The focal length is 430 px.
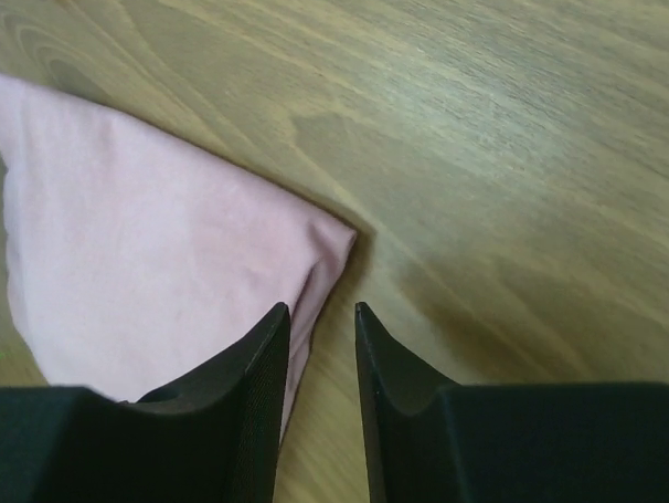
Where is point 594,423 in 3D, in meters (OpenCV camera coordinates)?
(0.019, 0.013, 0.031)

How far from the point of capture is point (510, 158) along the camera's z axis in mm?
144

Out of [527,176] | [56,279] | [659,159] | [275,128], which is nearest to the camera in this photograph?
[659,159]

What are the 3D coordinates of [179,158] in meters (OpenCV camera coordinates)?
(-0.080, -0.048, 0.225)

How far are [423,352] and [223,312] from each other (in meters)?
0.096

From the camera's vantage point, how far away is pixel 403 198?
0.168 metres

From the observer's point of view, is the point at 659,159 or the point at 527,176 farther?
the point at 527,176

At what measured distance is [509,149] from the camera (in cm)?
14.4

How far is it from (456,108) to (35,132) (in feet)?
0.902

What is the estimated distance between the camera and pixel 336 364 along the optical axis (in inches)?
7.73

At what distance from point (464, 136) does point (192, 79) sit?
6.10 inches

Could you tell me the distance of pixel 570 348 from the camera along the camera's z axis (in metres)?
0.139

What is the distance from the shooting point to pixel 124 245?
250mm

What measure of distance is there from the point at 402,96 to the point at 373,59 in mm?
20

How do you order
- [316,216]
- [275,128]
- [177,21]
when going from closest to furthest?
1. [316,216]
2. [275,128]
3. [177,21]

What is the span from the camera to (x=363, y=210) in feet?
0.588

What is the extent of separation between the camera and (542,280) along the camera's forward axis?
0.466 feet

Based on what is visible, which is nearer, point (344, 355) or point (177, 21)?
point (344, 355)

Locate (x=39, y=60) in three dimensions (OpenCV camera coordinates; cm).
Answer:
(-22.9, -14.8, 33.4)

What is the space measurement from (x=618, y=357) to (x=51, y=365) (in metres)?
0.326

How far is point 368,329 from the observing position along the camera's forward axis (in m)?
0.116

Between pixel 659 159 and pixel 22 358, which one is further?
pixel 22 358

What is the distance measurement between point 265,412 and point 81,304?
0.225 m
